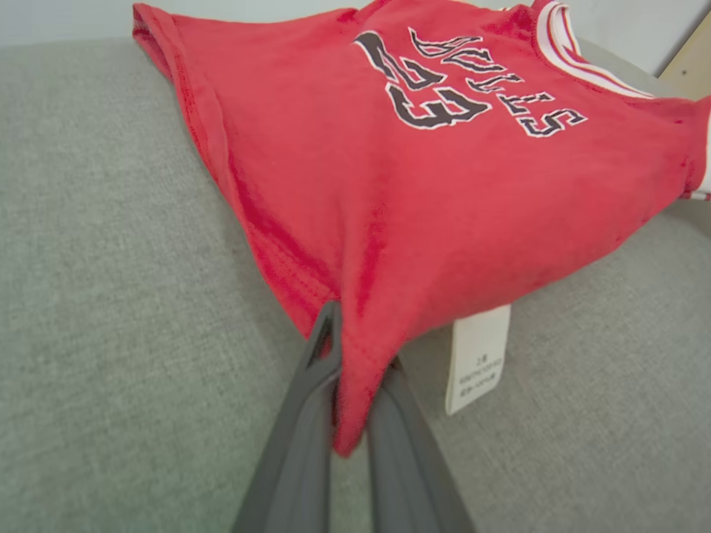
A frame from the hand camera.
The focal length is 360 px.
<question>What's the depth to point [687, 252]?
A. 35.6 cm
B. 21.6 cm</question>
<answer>B</answer>
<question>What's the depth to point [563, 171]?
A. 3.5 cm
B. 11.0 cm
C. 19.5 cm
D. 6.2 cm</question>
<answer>C</answer>
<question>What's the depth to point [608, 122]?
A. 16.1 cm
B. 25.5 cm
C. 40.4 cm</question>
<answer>B</answer>
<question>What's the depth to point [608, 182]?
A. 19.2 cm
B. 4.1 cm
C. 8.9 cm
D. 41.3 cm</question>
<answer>A</answer>
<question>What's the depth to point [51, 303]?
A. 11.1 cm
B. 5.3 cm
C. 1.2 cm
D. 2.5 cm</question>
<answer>A</answer>
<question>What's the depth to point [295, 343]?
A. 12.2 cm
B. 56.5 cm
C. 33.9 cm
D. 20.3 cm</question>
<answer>A</answer>
